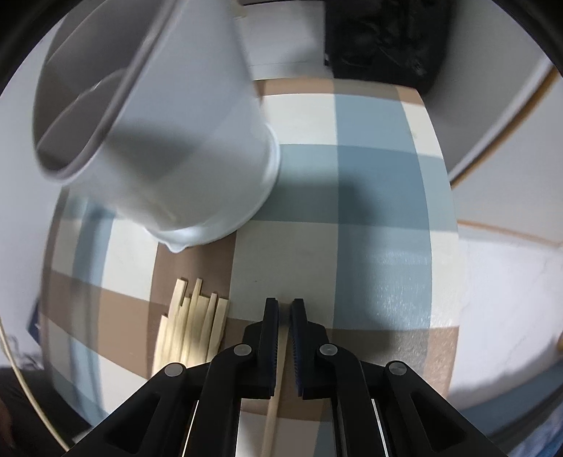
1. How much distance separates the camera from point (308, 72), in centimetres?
Approximately 75.3 cm
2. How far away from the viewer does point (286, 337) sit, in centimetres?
Approximately 11.2 cm
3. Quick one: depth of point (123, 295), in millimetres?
Approximately 133 mm
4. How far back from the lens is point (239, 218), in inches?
Approximately 4.7 in
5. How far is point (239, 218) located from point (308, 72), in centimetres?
Approximately 90.9 cm
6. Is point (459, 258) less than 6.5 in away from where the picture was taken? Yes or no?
Yes
